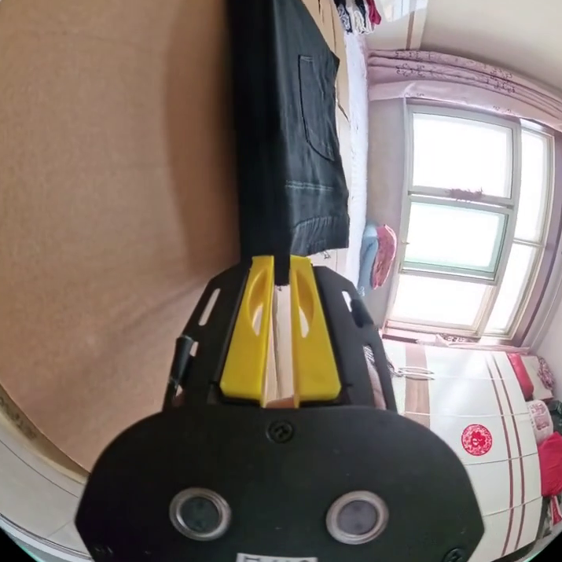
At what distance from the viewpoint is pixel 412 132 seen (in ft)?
10.128

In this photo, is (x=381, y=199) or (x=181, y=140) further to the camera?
(x=381, y=199)

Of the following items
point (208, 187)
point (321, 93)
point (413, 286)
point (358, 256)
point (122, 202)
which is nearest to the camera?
point (122, 202)

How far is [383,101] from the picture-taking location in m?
2.820

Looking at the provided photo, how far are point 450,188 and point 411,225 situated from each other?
1.129 m

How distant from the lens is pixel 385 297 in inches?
167.42

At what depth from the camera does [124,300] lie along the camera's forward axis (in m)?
0.188

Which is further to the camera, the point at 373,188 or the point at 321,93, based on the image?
the point at 373,188

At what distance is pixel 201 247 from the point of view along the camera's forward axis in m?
0.279

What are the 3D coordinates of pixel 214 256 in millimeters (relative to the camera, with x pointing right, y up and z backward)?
(-95, 34, -305)

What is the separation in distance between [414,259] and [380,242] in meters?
1.608

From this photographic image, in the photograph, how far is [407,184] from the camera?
134.77 inches

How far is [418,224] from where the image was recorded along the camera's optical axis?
382.0 cm

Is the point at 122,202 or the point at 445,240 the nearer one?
the point at 122,202

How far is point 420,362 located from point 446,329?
5.203ft

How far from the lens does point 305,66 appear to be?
300 mm

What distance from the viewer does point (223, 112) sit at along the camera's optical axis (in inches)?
9.89

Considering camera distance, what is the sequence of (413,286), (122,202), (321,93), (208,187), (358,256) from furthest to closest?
(413,286)
(358,256)
(321,93)
(208,187)
(122,202)

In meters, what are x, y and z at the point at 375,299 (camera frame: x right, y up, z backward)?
(1.929, -0.385, -4.306)

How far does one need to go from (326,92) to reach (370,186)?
12.256 ft

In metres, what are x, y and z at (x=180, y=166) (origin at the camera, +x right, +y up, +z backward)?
(-0.116, 0.130, -0.217)

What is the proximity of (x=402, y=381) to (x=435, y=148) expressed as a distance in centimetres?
426.9

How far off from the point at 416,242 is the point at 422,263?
0.490 metres
